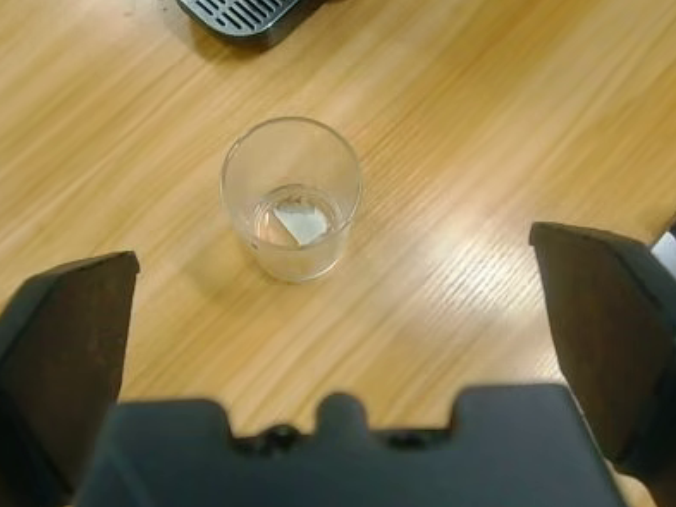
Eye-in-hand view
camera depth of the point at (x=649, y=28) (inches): 15.4
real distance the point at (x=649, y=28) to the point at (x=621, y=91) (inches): 2.4
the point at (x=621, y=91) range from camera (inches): 14.8
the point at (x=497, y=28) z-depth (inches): 15.1
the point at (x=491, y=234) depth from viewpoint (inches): 13.5
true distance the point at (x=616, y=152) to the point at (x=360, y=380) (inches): 9.3
